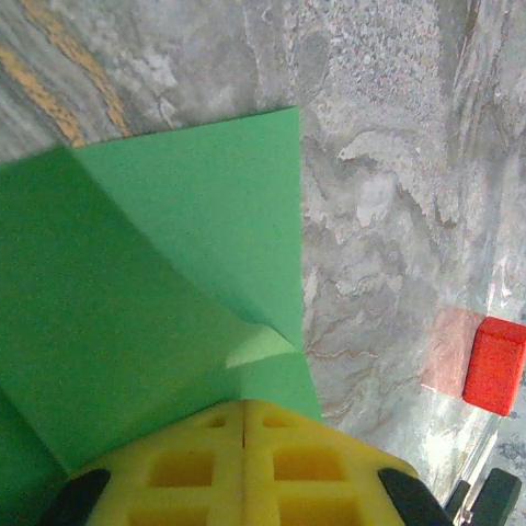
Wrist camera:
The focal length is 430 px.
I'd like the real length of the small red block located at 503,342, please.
About 0.066 m.
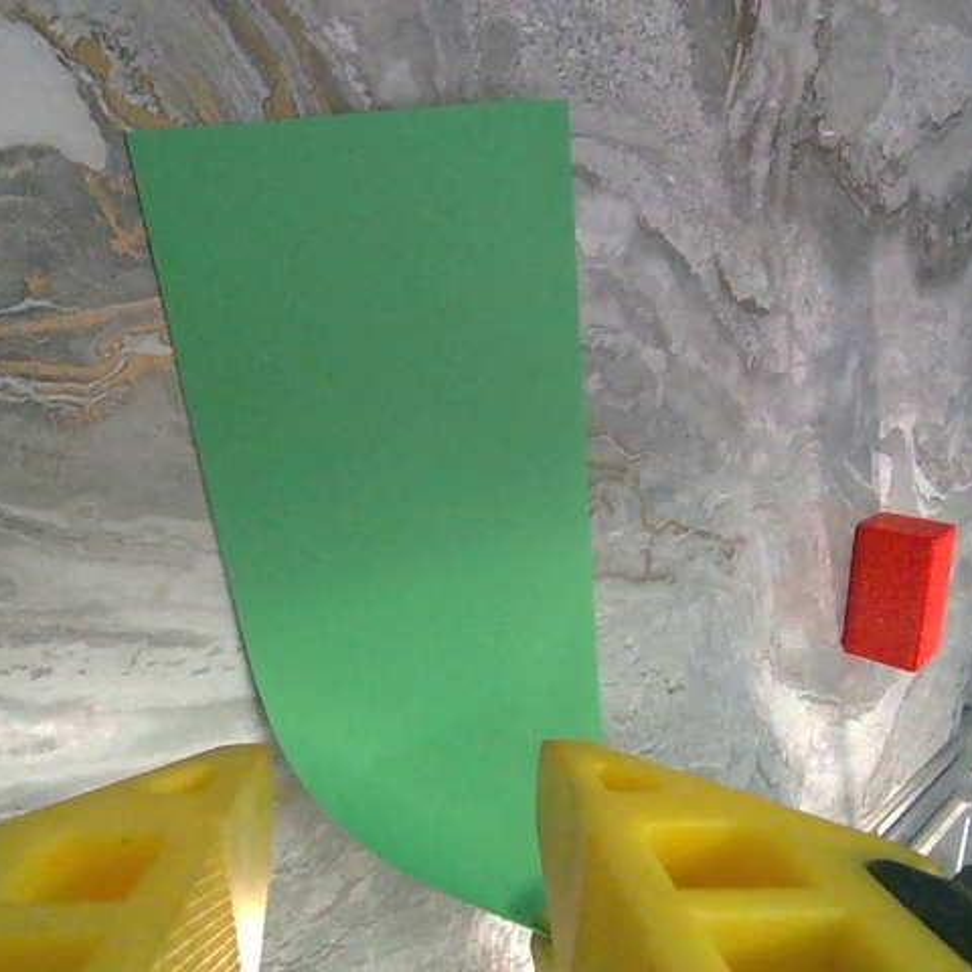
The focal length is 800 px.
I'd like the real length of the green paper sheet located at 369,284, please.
About 0.162 m.
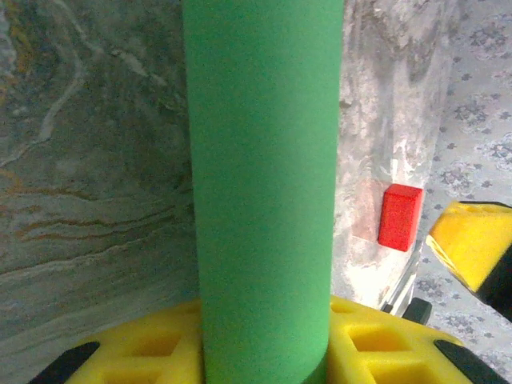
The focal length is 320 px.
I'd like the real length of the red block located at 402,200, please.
About 0.064 m.
